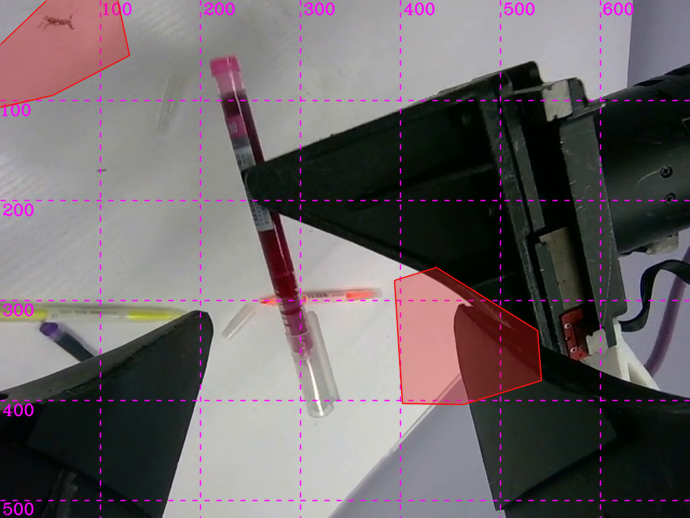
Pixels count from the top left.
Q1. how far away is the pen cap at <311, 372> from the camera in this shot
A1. Around 17.1 centimetres.

